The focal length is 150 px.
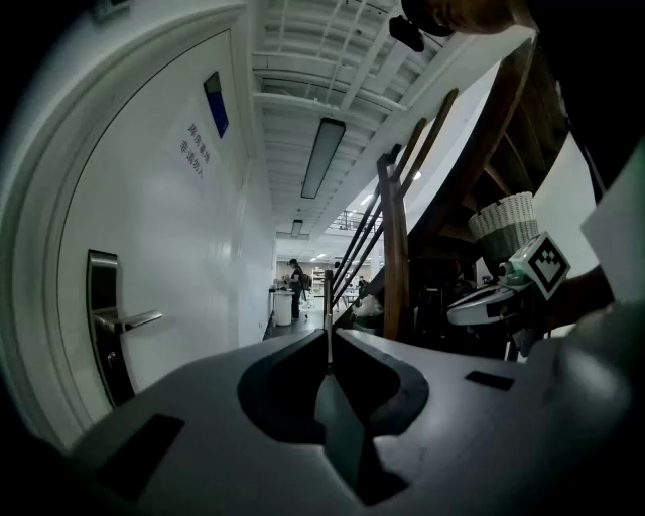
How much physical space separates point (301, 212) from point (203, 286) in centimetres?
295.5

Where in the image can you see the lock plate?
(101, 327)

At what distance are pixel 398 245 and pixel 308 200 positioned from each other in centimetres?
207.8

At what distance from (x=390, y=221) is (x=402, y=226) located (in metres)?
0.119

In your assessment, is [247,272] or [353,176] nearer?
[247,272]

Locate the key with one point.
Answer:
[328,327]

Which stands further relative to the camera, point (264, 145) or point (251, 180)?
point (264, 145)

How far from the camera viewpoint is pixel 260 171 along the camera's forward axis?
5.057 ft

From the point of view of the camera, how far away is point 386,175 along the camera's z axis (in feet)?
4.442

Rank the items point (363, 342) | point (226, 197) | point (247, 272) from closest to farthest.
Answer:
point (363, 342)
point (226, 197)
point (247, 272)

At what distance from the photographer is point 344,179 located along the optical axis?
2.170m

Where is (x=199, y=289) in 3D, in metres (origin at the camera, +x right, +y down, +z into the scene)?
(-0.539, 0.148, 0.533)

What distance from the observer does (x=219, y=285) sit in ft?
2.430

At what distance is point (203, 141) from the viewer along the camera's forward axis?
421 mm

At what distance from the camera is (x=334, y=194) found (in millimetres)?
2577

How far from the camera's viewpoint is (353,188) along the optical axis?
81.04 inches

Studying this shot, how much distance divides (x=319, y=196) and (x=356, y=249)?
1310mm

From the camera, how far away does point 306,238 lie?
4.808 metres

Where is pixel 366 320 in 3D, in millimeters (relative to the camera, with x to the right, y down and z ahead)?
(434, 702, 1522)
